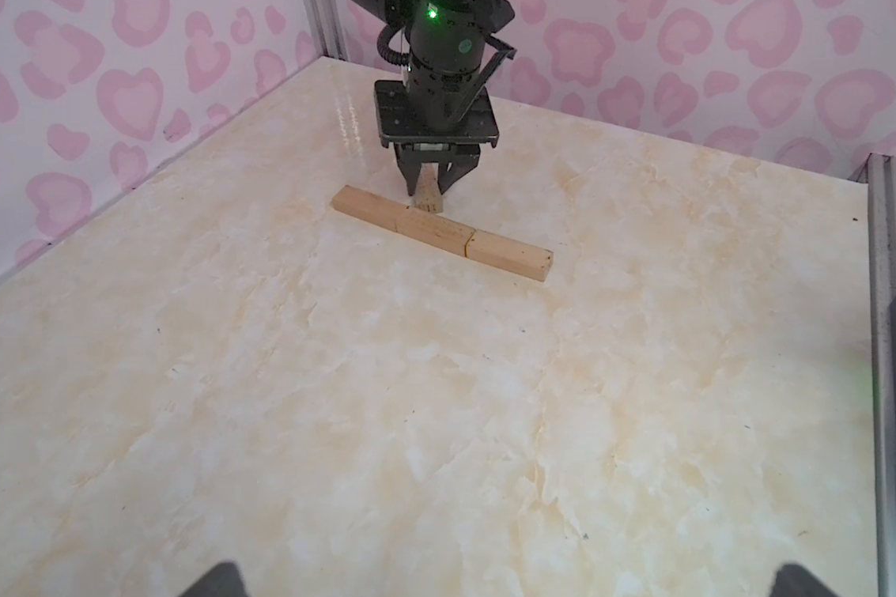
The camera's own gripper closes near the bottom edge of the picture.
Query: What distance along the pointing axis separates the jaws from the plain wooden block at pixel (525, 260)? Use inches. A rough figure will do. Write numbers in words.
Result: fourteen inches
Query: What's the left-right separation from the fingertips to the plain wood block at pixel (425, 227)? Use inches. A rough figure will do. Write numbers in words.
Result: three inches to the left
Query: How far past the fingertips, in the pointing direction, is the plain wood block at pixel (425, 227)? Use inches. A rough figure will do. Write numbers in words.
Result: sixteen inches
